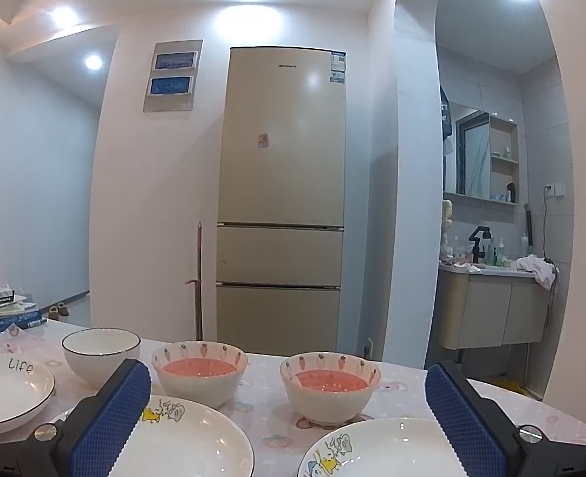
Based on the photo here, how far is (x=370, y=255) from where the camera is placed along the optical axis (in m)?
1.81

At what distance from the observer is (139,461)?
0.23m

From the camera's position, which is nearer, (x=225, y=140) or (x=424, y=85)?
(x=225, y=140)

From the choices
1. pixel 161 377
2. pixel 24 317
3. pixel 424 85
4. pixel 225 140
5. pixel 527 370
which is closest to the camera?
pixel 161 377

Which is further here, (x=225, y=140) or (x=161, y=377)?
(x=225, y=140)

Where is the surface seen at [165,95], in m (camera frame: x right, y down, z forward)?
(-0.764, -0.883, 1.796)

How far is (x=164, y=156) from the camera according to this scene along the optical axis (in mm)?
1803

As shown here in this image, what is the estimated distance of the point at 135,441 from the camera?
25.6cm

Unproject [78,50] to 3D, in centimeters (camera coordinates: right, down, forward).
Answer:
(-174.7, -160.4, 200.0)

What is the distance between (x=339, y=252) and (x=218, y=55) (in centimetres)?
143.8

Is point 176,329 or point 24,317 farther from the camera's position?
point 176,329

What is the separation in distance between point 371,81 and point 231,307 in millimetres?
1538

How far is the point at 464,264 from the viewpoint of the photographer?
57.44 inches

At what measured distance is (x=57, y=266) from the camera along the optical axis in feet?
9.47

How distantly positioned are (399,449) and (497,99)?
2.46m

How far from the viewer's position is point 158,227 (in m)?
1.80

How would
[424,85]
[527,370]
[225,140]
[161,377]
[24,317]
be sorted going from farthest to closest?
1. [527,370]
2. [424,85]
3. [225,140]
4. [24,317]
5. [161,377]

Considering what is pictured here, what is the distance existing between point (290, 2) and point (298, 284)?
1814 mm

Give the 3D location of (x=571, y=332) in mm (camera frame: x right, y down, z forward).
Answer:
(521, 160, 438)

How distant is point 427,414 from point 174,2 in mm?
2493

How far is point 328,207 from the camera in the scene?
4.442ft

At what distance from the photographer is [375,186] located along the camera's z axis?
1.79 meters

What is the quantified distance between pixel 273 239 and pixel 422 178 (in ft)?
2.45
